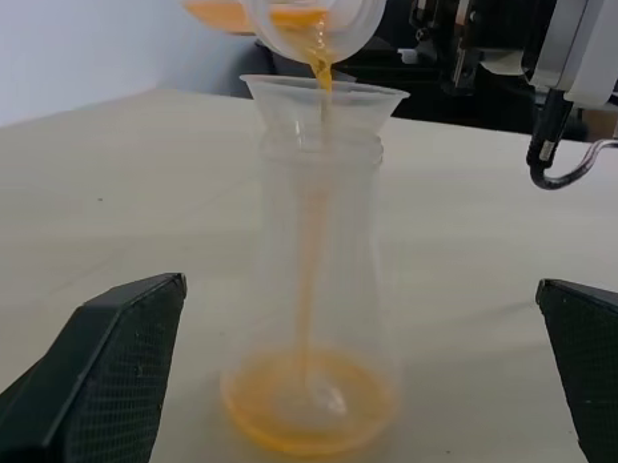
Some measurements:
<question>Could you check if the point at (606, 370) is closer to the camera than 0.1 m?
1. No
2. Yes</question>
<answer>2.</answer>
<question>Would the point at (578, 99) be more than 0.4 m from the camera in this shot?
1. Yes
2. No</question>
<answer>2.</answer>
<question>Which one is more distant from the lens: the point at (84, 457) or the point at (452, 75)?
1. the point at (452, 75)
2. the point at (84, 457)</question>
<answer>1.</answer>
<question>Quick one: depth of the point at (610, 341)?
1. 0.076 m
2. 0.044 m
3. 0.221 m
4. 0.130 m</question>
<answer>1.</answer>
